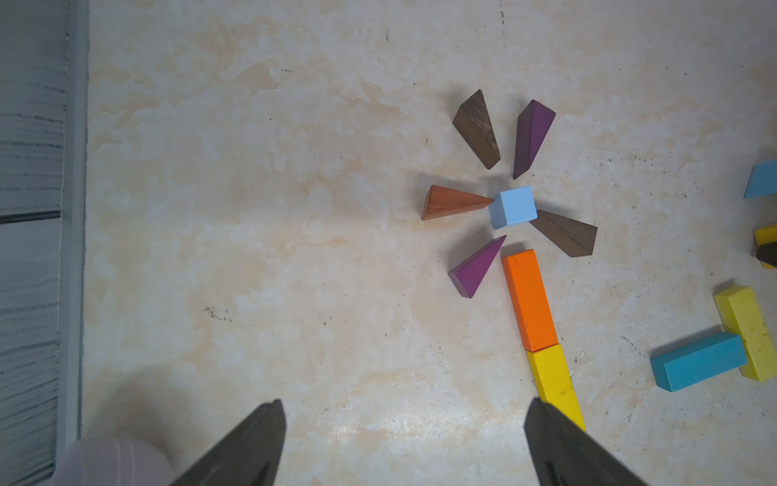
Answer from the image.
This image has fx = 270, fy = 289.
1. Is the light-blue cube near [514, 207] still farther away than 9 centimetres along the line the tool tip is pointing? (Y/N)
Y
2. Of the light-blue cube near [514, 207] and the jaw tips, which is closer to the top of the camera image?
The light-blue cube near [514, 207] is closer to the top edge than the jaw tips.
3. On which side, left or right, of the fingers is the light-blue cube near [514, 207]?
Right, judging by the image.
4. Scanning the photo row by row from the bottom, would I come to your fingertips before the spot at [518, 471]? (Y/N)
N.
